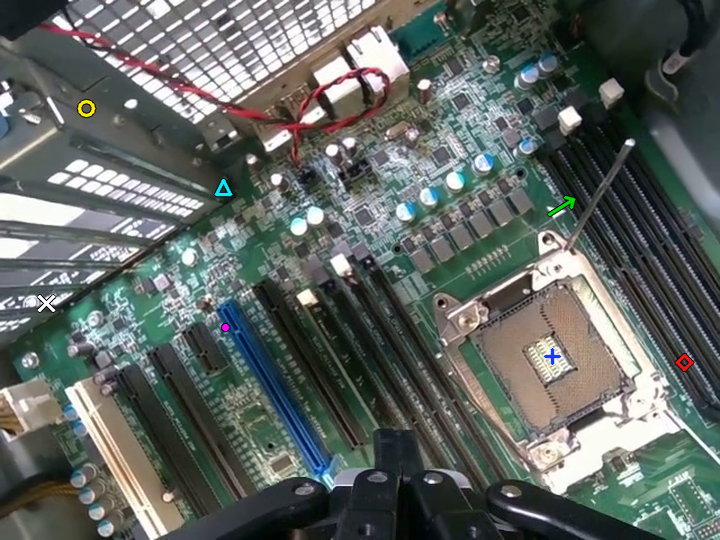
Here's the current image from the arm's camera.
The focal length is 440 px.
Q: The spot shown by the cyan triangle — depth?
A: 21.1 cm
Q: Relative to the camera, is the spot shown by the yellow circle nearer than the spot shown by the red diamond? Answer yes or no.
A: yes
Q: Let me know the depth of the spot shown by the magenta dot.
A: 20.8 cm
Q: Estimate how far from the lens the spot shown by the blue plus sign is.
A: 20.4 cm
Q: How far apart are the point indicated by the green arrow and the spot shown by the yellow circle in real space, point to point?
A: 18.8 cm
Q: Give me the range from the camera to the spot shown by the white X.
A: 20.8 cm
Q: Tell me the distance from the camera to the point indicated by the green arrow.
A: 19.7 cm
